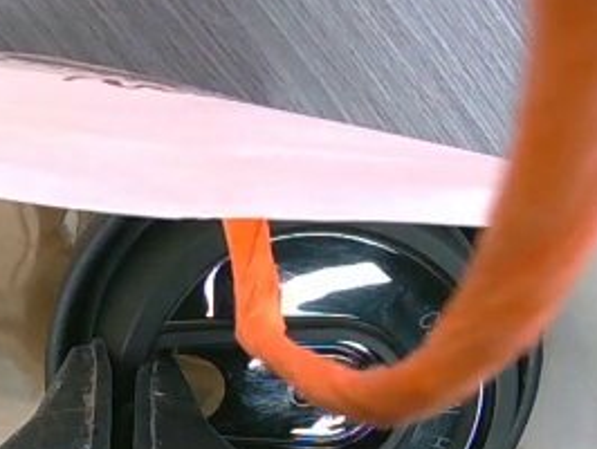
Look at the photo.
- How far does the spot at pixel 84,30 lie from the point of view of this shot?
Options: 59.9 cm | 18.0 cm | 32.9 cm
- 32.9 cm
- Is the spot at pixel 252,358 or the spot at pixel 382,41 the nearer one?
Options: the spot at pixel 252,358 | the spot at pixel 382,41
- the spot at pixel 252,358
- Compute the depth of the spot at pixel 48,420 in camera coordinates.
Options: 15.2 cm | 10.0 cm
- 10.0 cm
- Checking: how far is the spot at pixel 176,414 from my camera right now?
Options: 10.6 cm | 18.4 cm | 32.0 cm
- 10.6 cm
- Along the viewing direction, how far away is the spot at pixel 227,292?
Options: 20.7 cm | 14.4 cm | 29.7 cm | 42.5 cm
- 14.4 cm
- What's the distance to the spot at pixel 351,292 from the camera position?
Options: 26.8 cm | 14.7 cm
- 14.7 cm
